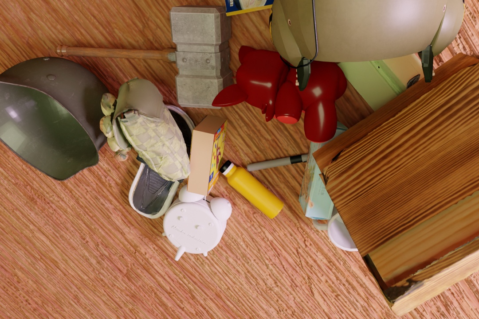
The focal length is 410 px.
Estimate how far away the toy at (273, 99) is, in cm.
67.2
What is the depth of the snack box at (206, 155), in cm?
77.3
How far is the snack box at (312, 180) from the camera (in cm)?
74.4
